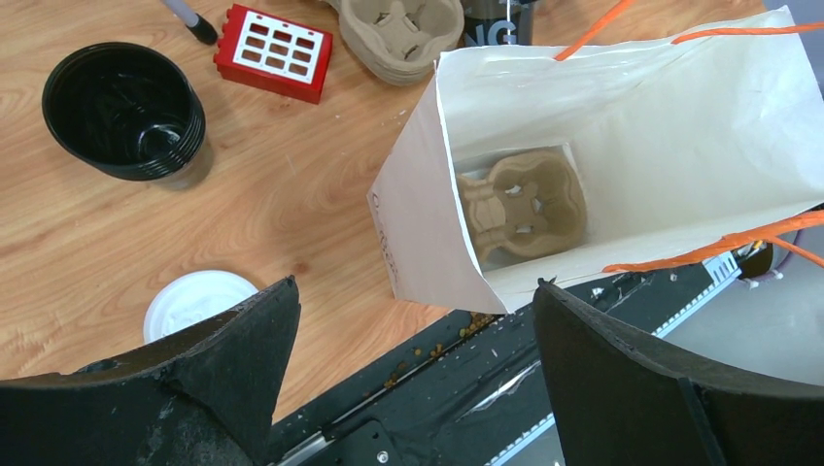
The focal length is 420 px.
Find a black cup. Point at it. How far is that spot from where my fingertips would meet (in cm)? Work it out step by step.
Where the fingertips would meet: at (415, 286), depth ≈ 14.9 cm
Black cup: at (124, 116), depth ≈ 33.7 cm
Ahead = object depth − fingertip depth = 33.7 − 14.9 = 18.8 cm
Right of the fingertips ≈ -23.8 cm
Down from the fingertips ≈ -11.5 cm
Distance = √(ahead² + right² + down²) = √(18.8² + (-23.8)² + (-11.5)²) = 32.4 cm
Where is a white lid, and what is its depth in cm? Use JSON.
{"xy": [207, 290], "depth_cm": 36.3}
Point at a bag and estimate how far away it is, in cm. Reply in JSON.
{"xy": [679, 116], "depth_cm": 29.9}
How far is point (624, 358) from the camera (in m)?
0.08
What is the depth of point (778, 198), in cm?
25.1
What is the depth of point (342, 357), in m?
0.41
